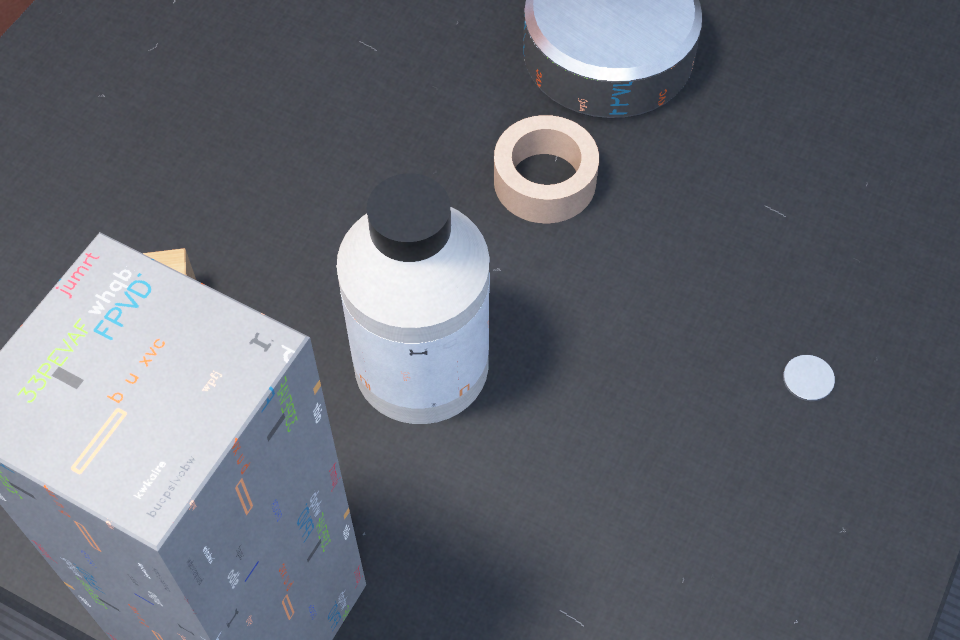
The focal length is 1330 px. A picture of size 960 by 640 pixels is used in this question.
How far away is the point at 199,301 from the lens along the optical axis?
359 mm

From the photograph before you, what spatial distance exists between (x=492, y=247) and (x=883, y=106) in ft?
0.68

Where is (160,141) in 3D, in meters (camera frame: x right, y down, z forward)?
(-0.153, -0.086, 0.638)

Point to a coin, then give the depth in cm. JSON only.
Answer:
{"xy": [809, 378], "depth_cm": 57.0}

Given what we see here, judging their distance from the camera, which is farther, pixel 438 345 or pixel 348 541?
pixel 438 345

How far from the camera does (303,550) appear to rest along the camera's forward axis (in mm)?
431

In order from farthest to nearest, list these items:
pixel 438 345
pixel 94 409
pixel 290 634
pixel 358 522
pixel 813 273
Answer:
pixel 813 273 → pixel 358 522 → pixel 438 345 → pixel 290 634 → pixel 94 409

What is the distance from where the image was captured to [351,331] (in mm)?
523

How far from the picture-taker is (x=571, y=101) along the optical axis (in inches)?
25.06

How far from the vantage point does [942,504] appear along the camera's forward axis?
21.39 inches

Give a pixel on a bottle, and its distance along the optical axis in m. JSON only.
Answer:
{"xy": [416, 301], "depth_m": 0.487}

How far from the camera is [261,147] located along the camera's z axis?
63.6cm

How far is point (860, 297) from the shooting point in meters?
0.59

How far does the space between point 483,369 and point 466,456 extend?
0.121ft

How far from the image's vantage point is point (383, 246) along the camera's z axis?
475 millimetres

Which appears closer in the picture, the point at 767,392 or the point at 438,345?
the point at 438,345

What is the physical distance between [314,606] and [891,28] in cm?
41.7

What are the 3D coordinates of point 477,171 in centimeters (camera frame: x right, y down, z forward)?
(-0.1, -7.0, 62.8)

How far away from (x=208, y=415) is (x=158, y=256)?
24.5 centimetres
